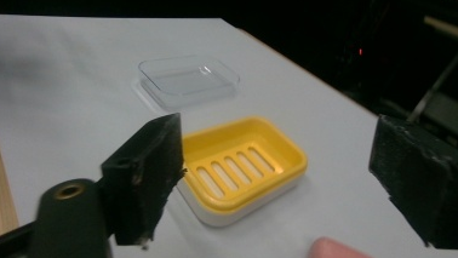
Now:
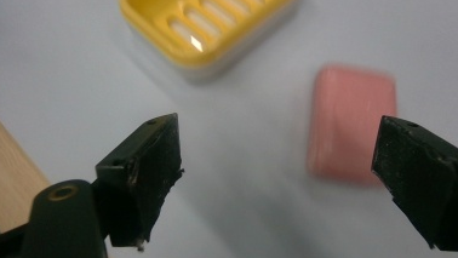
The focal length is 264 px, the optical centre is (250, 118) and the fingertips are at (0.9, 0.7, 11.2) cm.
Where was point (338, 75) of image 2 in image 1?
[333, 247]
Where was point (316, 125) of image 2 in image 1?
out of view
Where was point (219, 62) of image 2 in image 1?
[233, 213]
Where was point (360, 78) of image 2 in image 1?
[351, 254]
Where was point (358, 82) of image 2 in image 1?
out of view
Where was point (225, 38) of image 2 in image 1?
[243, 192]
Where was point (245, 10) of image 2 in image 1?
[260, 175]
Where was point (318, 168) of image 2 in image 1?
out of view
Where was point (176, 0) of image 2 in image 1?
[207, 157]
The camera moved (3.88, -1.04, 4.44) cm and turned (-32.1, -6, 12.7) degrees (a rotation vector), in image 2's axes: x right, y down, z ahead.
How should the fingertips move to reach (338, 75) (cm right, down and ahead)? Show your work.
Match in image 1: (333, 247)
Lens distortion: small
Corrected for the turn = (333, 247) rotated by (32.1, 6, -12.7) degrees = (366, 70)
Parallax in x = 366 - 338 = 28 px
Pixels from centre = 366 - 250 = 116 px
Depth = (focal length * move right - pixels from centre * move ahead) / parallax = (264 * 3.88 - 116 * 4.44) / 28 = (1024.32 - 515.04) / 28 = 509.28 / 28 = 18.2 cm
Right of the camera = (x - centre x) * depth / focal length = (338 - 250) * 18.2 / 264 = 6.1 cm
Down from the camera = (y - centre y) * depth / focal length = (75 - 118) * 18.2 / 264 = -3.0 cm
Offset = (right, down, depth) - fingertips = (6.1, -3.0, 18.2) - (0.9, 0.7, 11.2) = (5.2, -3.7, 7.0) cm
Between the fingers? no
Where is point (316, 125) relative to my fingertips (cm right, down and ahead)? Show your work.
Match in image 1: out of view, so can't triangulate
Depth ~ 17.0 cm
Right of the camera = (x - centre x) * depth / focal length = (316 - 250) * 17.0 / 264 = 4.2 cm
Down from the camera = (y - centre y) * depth / focal length = (125 - 118) * 17.0 / 264 = 0.5 cm
Offset = (right, down, depth) - fingertips = (4.2, 0.5, 17.0) - (0.9, 0.7, 11.2) = (3.3, -0.2, 5.8) cm
Between the fingers? no
